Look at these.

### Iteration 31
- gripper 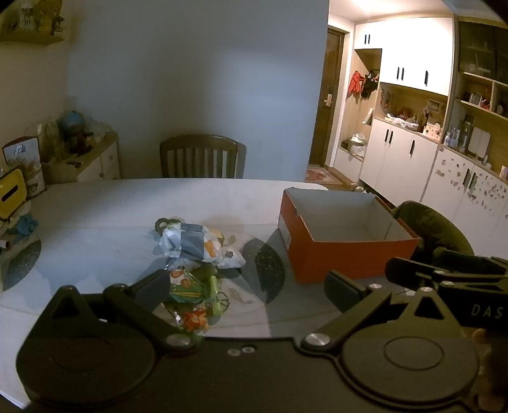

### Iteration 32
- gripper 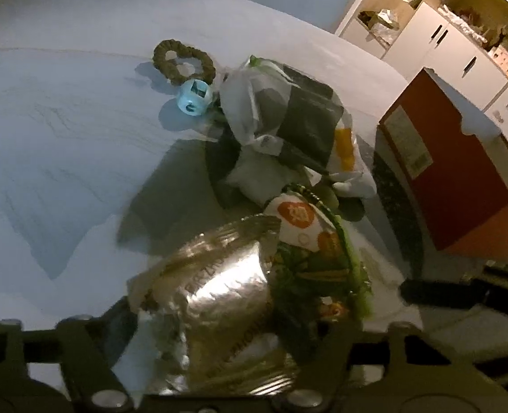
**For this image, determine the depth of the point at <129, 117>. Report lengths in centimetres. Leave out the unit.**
25.1

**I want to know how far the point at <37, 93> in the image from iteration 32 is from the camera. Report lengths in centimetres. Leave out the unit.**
21.9

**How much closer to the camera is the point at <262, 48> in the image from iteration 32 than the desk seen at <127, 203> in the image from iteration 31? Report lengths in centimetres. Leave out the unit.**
17.8

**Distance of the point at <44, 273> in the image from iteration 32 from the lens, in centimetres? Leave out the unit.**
15.3

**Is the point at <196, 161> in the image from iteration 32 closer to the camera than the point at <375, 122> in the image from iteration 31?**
yes

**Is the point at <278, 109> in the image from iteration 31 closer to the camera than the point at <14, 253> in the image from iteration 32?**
no

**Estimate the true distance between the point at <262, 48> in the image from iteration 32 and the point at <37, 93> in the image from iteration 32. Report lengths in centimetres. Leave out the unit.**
33.4

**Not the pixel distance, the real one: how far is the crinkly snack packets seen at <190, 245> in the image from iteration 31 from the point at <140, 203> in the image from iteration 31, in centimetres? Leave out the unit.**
31.4

